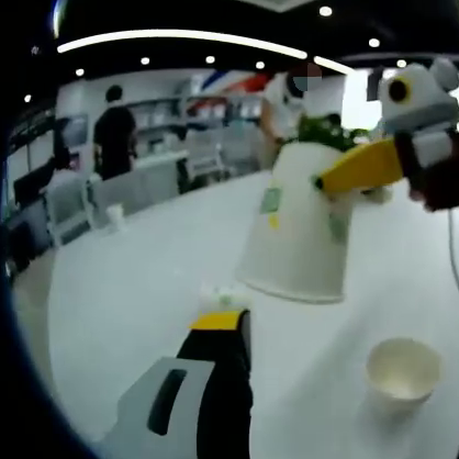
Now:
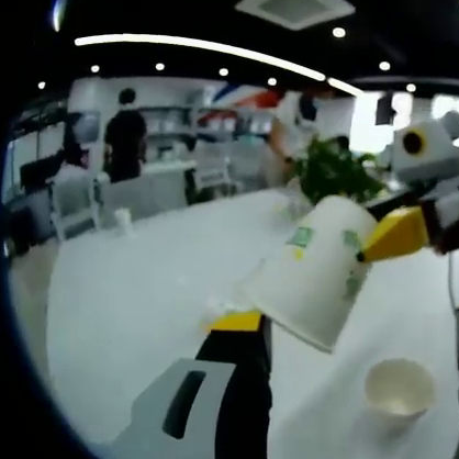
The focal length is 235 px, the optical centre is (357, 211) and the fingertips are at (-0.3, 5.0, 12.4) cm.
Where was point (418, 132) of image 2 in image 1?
[404, 80]
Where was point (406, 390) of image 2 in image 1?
[412, 369]
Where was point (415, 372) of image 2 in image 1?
[421, 352]
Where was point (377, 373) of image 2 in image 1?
[380, 353]
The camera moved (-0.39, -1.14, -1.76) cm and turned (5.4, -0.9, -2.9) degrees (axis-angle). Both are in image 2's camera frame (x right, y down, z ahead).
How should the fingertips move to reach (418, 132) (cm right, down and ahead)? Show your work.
In image 1: (404, 80)
Lens distortion: too large to triangulate
Depth by eye ≈ 21.6 cm
Right of the camera ≈ 6.0 cm
Down from the camera ≈ -7.8 cm
Offset = (right, down, depth) - fingertips = (6.0, -7.8, 21.6) - (-0.3, 5.0, 12.4) = (6.3, -12.8, 9.2) cm
Is that point where the fingertips would close? no
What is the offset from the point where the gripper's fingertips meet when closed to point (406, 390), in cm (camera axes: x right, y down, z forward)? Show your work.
In image 1: (412, 369)
Lens distortion: too large to triangulate
Depth by eye ≈ 18.2 cm
Right of the camera ≈ 5.0 cm
Down from the camera ≈ 18.1 cm
Offset = (right, down, depth) - fingertips = (5.0, 18.1, 18.2) - (-0.3, 5.0, 12.4) = (5.3, 13.1, 5.8) cm
Is that point where the fingertips would close? no
